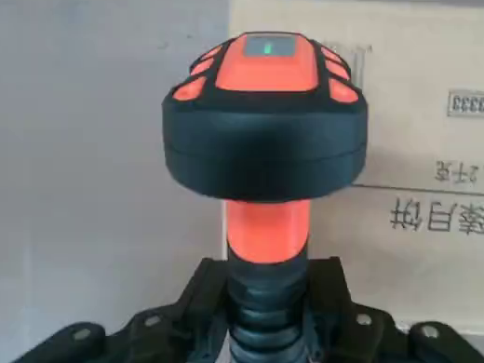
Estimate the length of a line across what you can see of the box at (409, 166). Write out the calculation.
Physical span ≈ 18.7 cm
Edge pixels: (402, 318), (417, 6)
Span in the image = √((417 − 402)² + (318 − 6)²) = 312 px
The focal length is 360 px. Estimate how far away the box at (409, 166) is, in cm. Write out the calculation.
Depth = focal length × physical span ÷ span in the image = 360 × 18.7 ÷ 312 = 21.6 cm
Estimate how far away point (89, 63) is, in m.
0.448
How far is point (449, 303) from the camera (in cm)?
22.2
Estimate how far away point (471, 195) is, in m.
0.210
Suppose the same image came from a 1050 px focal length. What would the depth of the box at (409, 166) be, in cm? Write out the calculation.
Depth = focal length × physical span ÷ span in the image = 1050 × 18.7 ÷ 312 = 62.9 cm
